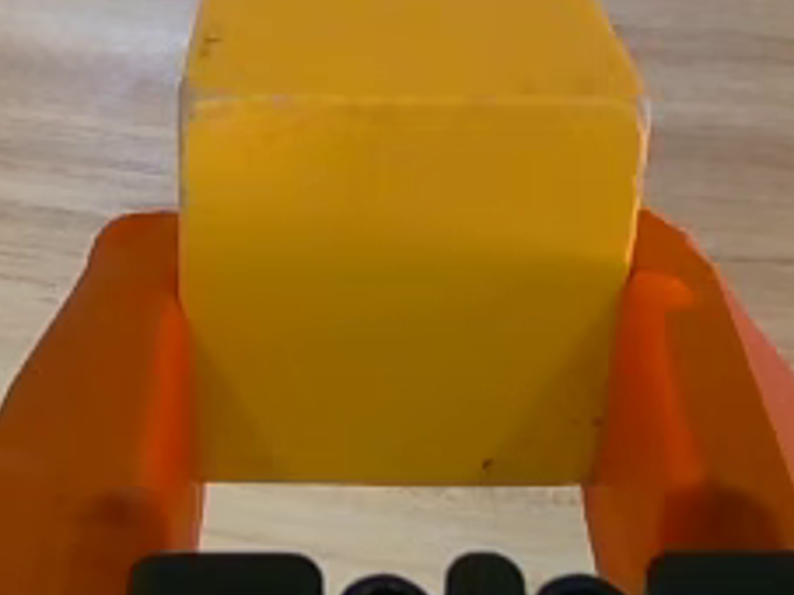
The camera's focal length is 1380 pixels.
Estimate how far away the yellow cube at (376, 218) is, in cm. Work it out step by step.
Physical size ≈ 4.0 cm
Edge pixels: (184, 214), (635, 225)
Size in the image = √((635 - 184)² + (225 - 214)²) = 451 px
Depth = focal length · physical size / size in the image = 1380 · 4.0 / 451 = 12.2 cm
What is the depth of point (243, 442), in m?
0.13
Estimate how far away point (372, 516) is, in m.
0.28
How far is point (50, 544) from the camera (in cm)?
9.7
